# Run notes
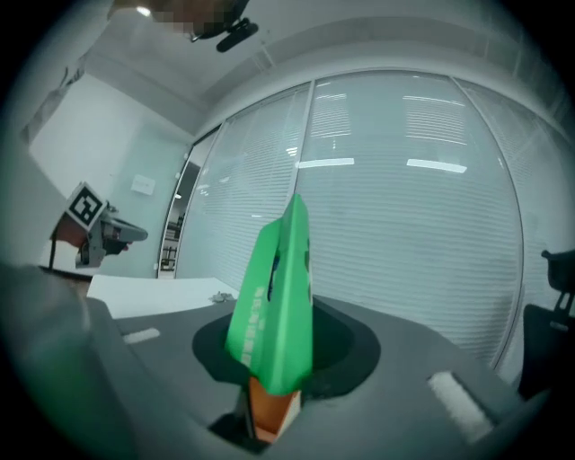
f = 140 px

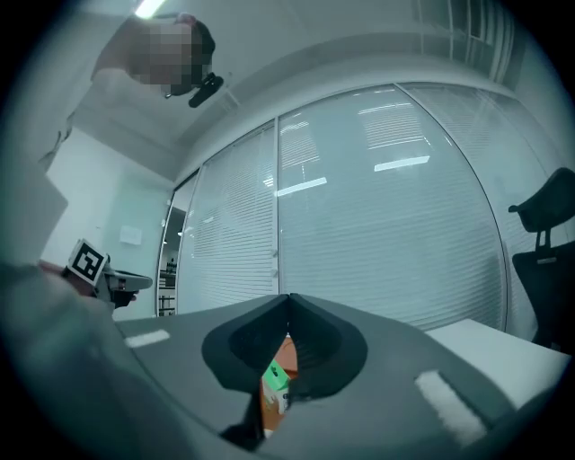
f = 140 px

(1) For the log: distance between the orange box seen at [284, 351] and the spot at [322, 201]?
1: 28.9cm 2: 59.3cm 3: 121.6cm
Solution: 2: 59.3cm
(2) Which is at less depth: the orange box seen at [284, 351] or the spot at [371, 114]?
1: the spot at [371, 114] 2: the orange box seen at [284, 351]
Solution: 2: the orange box seen at [284, 351]
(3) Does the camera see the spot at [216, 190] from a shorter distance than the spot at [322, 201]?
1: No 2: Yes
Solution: 1: No
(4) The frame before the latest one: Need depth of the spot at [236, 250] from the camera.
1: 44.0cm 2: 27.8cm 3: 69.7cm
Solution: 3: 69.7cm
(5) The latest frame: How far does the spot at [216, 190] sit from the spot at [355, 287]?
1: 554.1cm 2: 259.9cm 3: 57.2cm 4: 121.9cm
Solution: 4: 121.9cm
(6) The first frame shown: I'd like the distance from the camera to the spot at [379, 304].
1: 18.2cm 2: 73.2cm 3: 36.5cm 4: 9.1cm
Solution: 3: 36.5cm
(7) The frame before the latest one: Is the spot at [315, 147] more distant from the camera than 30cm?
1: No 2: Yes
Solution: 2: Yes
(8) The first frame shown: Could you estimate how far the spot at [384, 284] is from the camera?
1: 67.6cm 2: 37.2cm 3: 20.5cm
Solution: 2: 37.2cm
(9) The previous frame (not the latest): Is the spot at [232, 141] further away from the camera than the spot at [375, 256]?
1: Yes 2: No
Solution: 1: Yes
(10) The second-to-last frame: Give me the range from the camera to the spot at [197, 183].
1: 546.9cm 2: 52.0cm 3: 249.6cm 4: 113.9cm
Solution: 4: 113.9cm
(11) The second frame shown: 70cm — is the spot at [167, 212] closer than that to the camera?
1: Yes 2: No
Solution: 2: No
